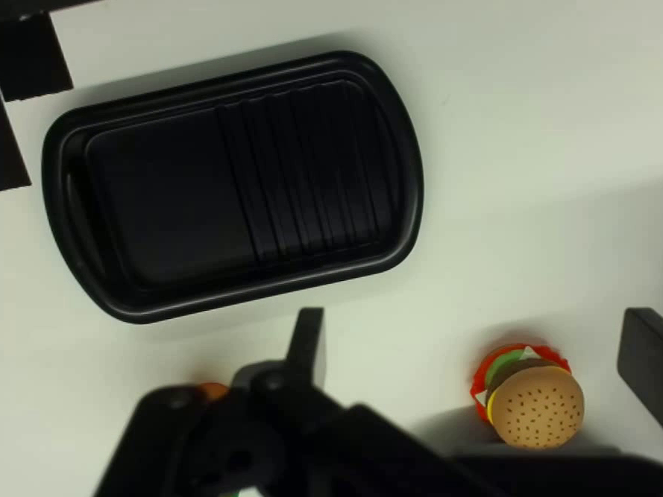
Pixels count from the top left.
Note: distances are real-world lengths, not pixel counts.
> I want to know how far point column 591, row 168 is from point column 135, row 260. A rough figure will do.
14 inches.
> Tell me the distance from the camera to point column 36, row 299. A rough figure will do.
17 inches.
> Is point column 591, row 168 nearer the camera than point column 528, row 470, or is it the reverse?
Point column 528, row 470.
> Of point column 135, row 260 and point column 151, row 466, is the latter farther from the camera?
No.
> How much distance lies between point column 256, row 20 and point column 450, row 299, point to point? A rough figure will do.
10 inches.
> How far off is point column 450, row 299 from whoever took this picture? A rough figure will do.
16 inches.
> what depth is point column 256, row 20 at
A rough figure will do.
15 inches.
